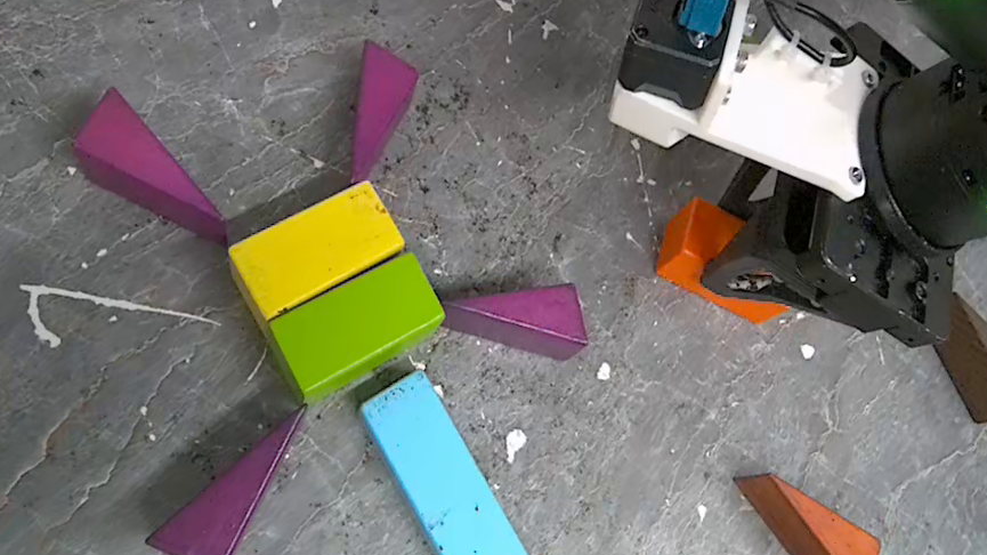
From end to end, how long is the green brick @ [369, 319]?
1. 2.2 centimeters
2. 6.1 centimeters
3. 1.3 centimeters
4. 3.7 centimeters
2.
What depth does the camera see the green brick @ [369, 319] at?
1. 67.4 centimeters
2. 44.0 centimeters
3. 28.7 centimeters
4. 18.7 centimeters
3.
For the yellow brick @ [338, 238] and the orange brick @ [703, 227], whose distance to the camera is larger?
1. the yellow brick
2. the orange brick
2.
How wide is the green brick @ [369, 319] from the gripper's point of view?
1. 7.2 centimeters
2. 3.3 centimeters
2.
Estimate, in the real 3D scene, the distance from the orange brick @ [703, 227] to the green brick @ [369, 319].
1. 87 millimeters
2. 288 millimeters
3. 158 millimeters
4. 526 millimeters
3.
